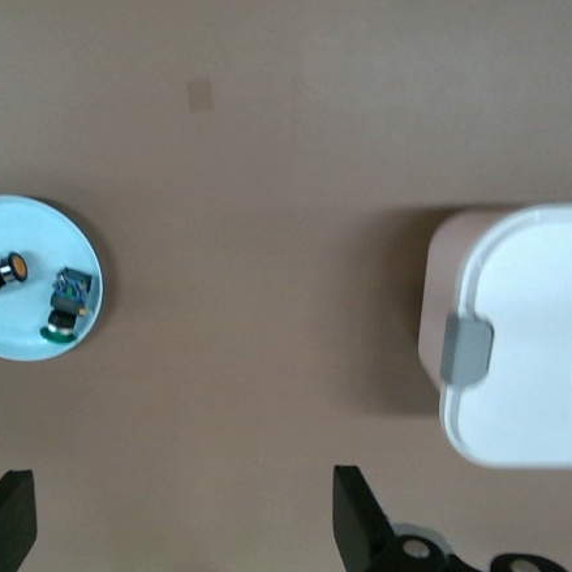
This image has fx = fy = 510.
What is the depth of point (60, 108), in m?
0.509
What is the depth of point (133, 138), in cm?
51.8
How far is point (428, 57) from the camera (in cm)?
49.5
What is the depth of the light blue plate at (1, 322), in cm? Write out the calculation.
Physical size ~ 18.6 cm
Opposite edges: (16, 196), (16, 360)
Size in pixels = 360 - 196 = 164 px
Distance = focal length * physical size / size in pixels = 510 * 18.6 / 164 = 57.8 cm
